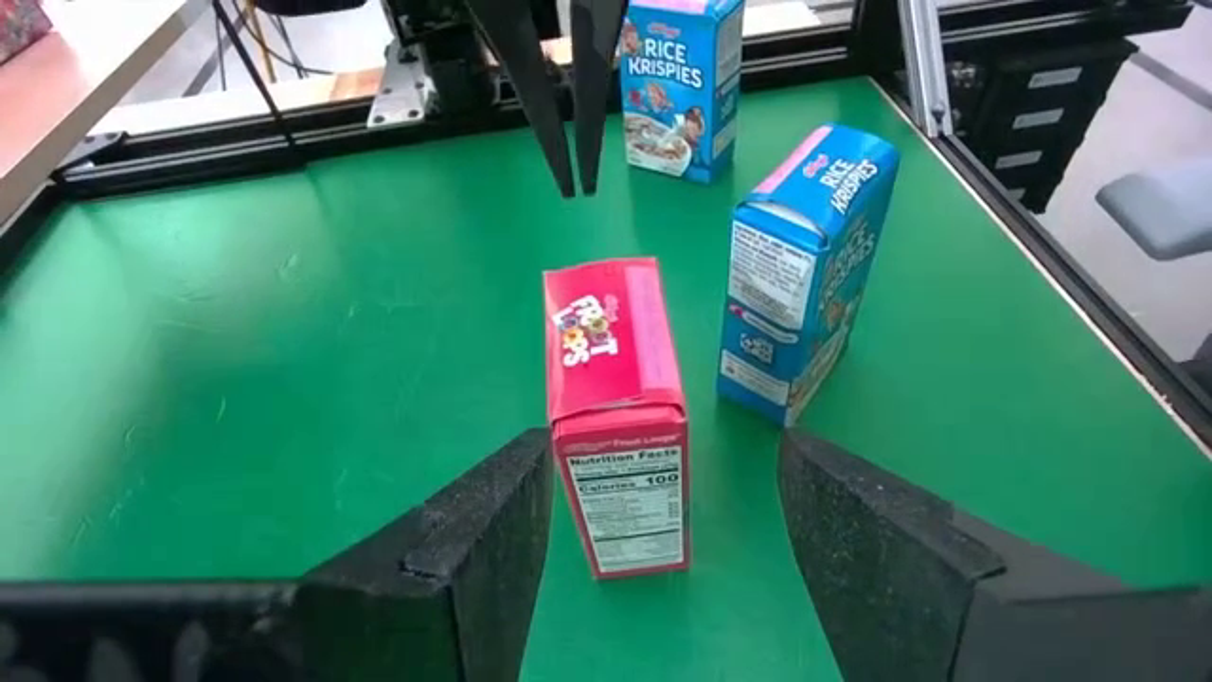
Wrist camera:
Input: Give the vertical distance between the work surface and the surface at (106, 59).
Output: 0.147 m
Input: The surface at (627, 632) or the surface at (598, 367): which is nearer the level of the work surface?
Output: the surface at (627, 632)
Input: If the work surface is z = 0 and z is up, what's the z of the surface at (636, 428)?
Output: 0.120 m
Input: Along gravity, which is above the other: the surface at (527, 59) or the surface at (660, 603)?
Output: the surface at (527, 59)
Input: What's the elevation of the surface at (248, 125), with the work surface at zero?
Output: 0.018 m
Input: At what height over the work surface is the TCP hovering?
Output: 0.175 m
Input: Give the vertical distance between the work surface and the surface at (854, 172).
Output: 0.127 m
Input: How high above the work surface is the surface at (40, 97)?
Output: 0.147 m
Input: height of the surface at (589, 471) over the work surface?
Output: 0.099 m
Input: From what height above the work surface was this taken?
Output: 0.271 m
